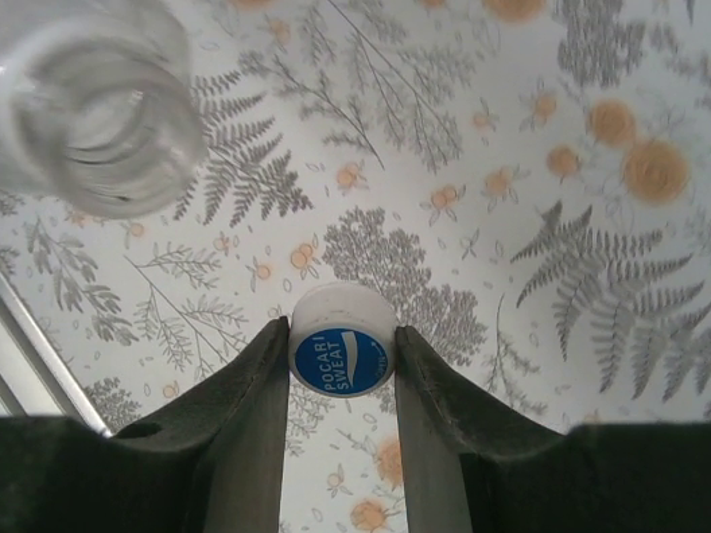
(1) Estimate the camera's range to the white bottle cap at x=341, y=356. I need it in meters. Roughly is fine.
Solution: ~0.14m
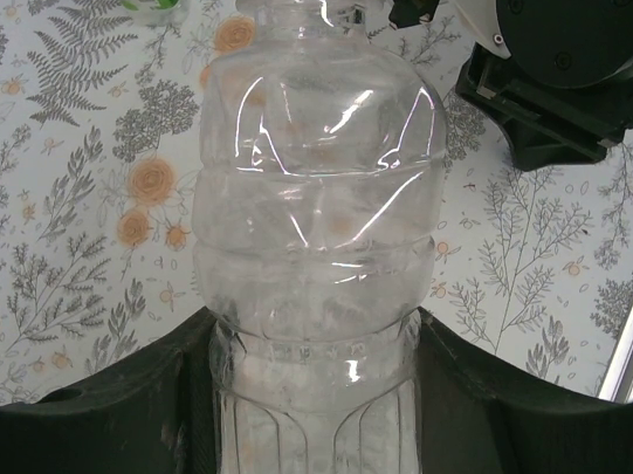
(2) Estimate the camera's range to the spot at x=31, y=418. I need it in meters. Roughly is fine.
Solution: ~0.05m
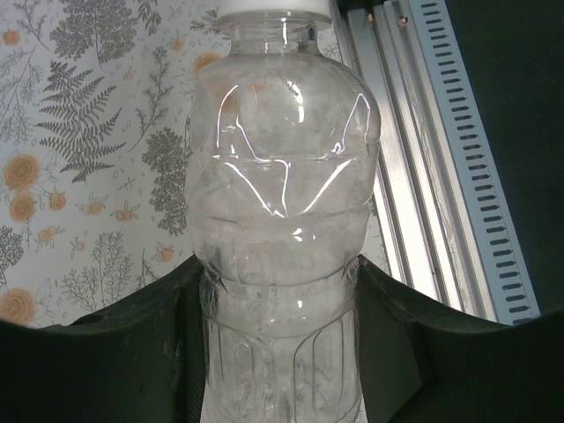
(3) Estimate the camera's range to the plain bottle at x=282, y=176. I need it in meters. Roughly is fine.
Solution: ~0.09m
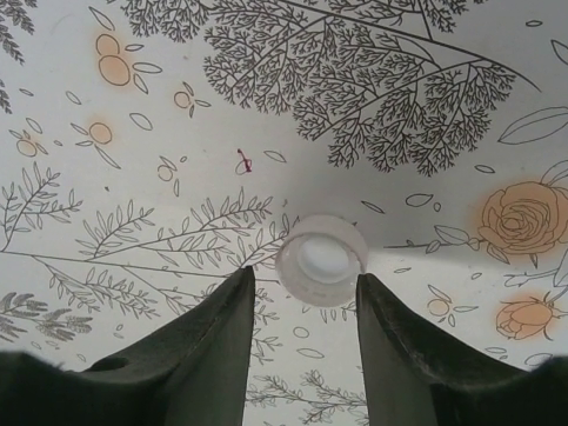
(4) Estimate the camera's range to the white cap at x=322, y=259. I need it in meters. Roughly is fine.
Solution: ~0.17m
